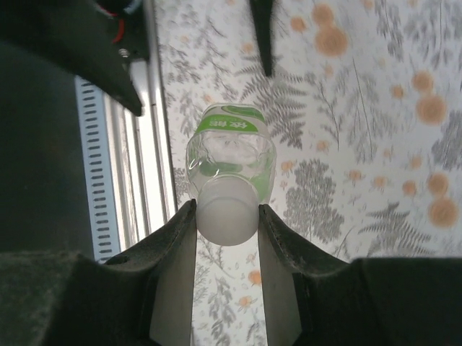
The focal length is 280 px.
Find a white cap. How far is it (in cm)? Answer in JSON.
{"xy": [227, 212], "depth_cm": 13.5}
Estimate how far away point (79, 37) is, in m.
0.140
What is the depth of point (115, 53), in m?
0.175
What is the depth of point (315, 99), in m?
0.411
